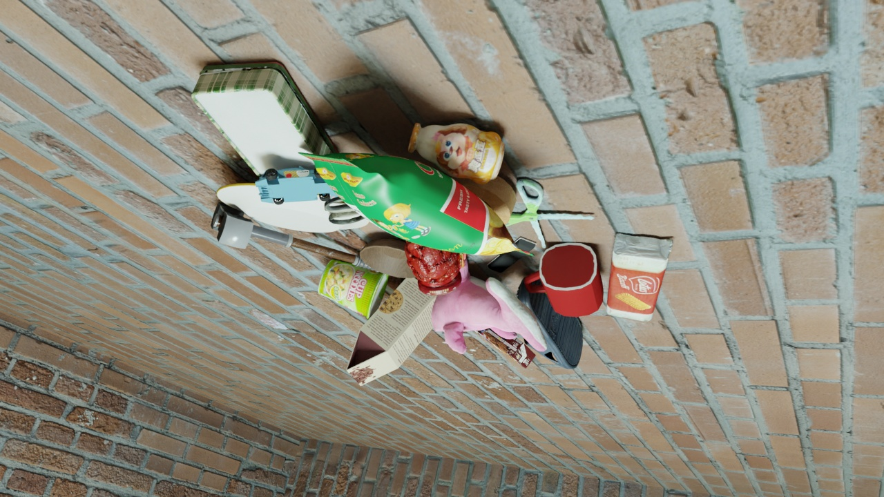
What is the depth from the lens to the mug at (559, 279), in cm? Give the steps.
Edge pixels: (524, 280), (602, 280)
Real span across the view ≈ 11.8 cm
Span in the image = 602 − 524 = 78 px
Focal length ≈ 630 px
Distance from the camera = focal length × real span / span in the image = 630 × 11.8 / 78 = 95.3 cm
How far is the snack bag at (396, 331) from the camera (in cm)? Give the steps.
Edge pixels: (434, 296), (358, 383)
Real span across the view ≈ 21.5 cm
Span in the image = √((434 − 358)² + (383 − 296)²) = 116 px
Distance from the camera = focal length × real span / span in the image = 630 × 21.5 / 116 = 116.8 cm
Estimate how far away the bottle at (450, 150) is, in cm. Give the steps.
Edge pixels: (410, 136), (502, 161)
Real span across the view ≈ 11.1 cm
Span in the image = √((502 − 410)² + (161 − 136)²) = 95 px
Distance from the camera = focal length × real span / span in the image = 630 × 11.1 / 95 = 73.6 cm
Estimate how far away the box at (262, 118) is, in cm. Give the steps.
Edge pixels: (225, 64), (294, 167)
Real span across the view ≈ 15.8 cm
Span in the image = √((294 − 225)² + (167 − 64)²) = 124 px
Distance from the camera = focal length × real span / span in the image = 630 × 15.8 / 124 = 80.3 cm
